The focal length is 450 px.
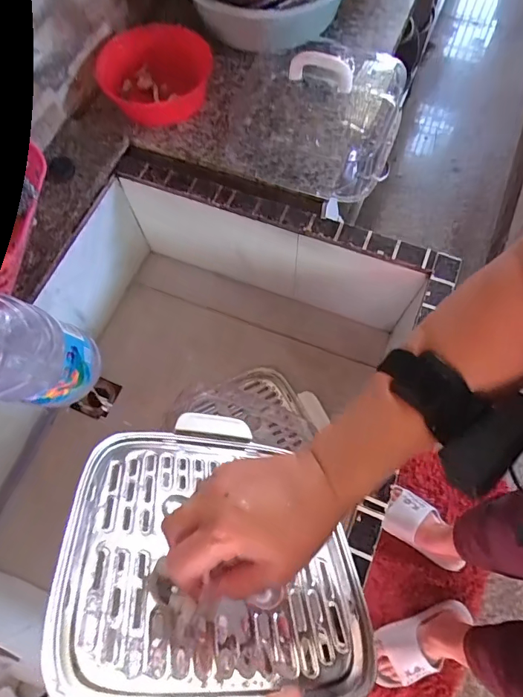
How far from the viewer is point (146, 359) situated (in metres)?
0.78

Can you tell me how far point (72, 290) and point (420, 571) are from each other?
101.8 centimetres

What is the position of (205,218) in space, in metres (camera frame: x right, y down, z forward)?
(-0.088, -0.204, 0.701)

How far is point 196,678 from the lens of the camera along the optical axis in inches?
10.91

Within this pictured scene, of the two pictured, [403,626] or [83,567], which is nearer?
[83,567]

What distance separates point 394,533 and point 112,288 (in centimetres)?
89.8

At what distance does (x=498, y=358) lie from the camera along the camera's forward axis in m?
0.29

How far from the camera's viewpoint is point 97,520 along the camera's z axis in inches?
13.46

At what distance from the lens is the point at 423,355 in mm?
301

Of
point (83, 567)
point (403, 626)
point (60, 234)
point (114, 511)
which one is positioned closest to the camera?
point (83, 567)

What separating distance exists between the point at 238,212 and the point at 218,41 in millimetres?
331

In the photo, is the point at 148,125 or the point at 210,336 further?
the point at 210,336

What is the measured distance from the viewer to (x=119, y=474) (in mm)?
384

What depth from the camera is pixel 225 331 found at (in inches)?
30.86

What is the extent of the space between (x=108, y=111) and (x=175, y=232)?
0.674ft

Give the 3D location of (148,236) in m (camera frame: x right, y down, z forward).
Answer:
(-0.204, -0.203, 0.813)

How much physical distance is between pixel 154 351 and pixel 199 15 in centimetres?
55.2

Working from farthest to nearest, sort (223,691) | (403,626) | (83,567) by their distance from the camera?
(403,626) → (83,567) → (223,691)

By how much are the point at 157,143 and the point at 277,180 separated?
20.0 centimetres

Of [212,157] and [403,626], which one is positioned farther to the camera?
[403,626]

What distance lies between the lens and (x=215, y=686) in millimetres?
276

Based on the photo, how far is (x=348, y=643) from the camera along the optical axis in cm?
32.4

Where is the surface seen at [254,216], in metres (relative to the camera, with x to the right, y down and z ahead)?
(-0.010, -0.188, 0.639)
